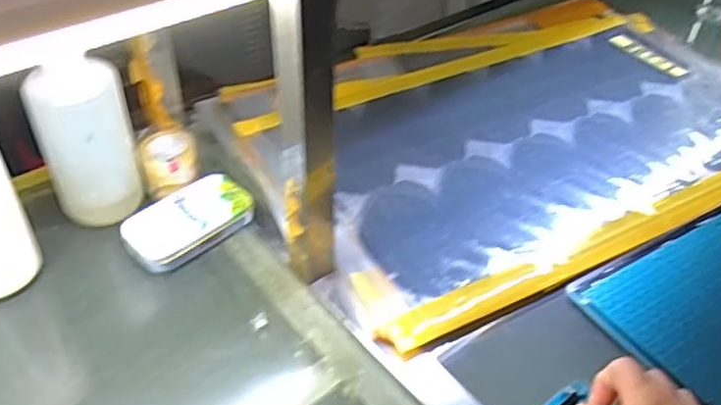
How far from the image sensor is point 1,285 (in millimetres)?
524

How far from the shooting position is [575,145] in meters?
0.702

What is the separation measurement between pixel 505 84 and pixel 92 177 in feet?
1.585

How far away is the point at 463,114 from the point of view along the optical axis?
0.739m

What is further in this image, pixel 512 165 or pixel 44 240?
pixel 512 165

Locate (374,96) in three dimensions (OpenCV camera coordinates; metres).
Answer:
(0.016, -0.122, 0.752)

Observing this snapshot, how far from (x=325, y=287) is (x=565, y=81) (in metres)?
0.429

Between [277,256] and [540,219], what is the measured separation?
0.250m

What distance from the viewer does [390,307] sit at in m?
0.534

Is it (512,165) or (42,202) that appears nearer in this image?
(42,202)

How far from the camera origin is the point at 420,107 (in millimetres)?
744

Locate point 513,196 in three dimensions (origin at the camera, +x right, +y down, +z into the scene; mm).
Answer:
(149, -6, 640)

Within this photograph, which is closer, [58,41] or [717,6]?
[58,41]

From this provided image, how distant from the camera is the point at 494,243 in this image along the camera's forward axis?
23.63 inches

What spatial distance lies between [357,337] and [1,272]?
0.289 m

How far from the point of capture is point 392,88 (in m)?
0.762

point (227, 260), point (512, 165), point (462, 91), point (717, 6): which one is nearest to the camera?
point (227, 260)

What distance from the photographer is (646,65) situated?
821mm

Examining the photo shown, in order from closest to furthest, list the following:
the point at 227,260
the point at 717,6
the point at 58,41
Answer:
the point at 58,41, the point at 227,260, the point at 717,6

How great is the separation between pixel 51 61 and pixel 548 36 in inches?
24.06

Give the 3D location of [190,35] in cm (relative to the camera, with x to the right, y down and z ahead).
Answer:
(-29.4, -28.9, 113.2)

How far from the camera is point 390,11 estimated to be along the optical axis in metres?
1.655

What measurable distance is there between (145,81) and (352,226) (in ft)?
0.852
